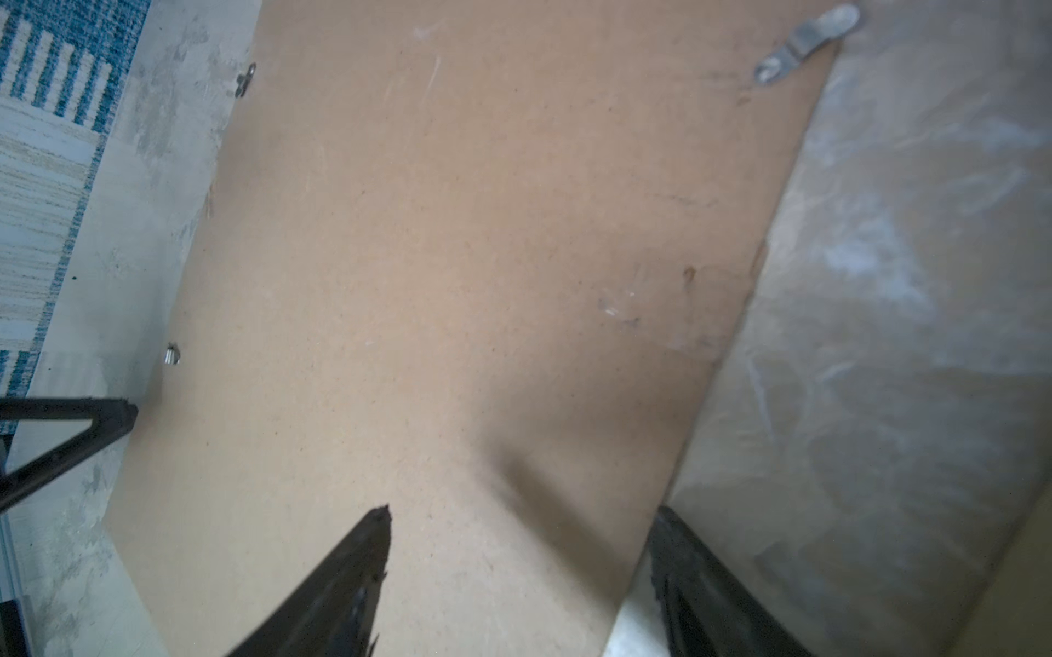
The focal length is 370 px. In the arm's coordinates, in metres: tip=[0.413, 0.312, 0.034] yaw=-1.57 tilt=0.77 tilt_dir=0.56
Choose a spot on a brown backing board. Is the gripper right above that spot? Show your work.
Brown backing board: at (502, 176)
Spot straight below the gripper: (548, 510)
Error right in the picture ≈ -0.014 m
Error up in the picture ≈ 0.105 m
Picture right, in the arm's axes = (cos(yaw), sin(yaw)) = (cos(-1.57), sin(-1.57)) = (0.001, -1.000)
Picture up, in the arm's axes = (-sin(yaw), cos(yaw)) = (1.000, 0.001)
Move = error right × picture right + error up × picture up = -0.014 × (0.001, -1.000) + 0.105 × (1.000, 0.001) = (0.105, 0.014) m
New position = tip + move = (0.413, 0.312) + (0.105, 0.014) = (0.518, 0.326) m
Distance to move = √(0.105² + 0.014²) = 0.106 m
Lined up (within 0.02 m)? 0.106 ≥ 0.02, so no
